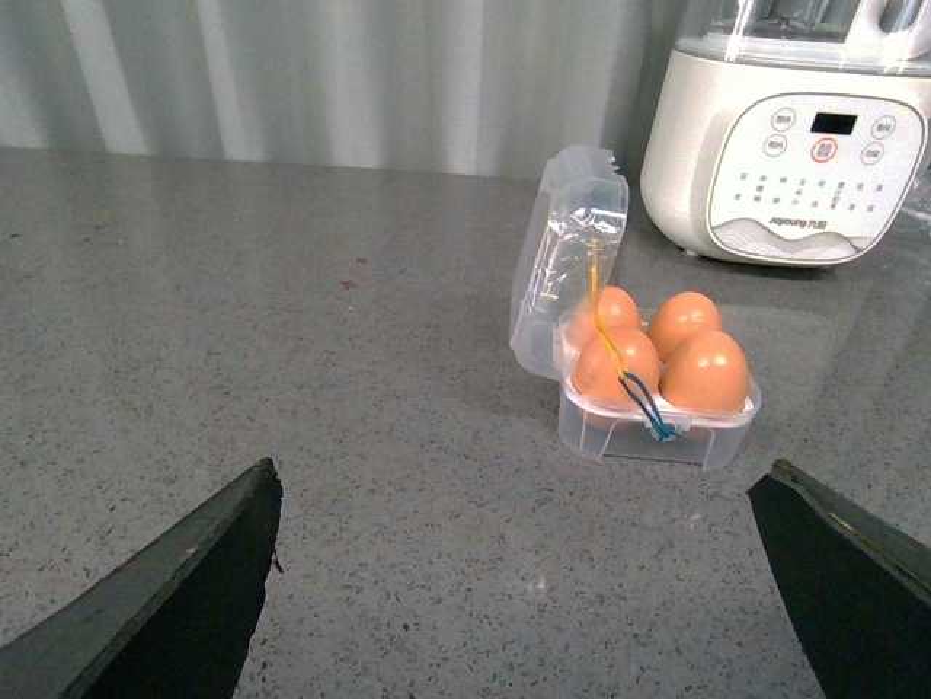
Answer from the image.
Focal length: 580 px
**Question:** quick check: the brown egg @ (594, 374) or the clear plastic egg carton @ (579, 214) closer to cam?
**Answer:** the clear plastic egg carton

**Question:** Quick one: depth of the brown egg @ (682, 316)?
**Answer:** 31.3 centimeters

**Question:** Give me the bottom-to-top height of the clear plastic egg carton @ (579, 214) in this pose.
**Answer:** 13.9 centimeters

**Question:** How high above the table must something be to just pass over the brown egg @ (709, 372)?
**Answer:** 6.1 centimeters

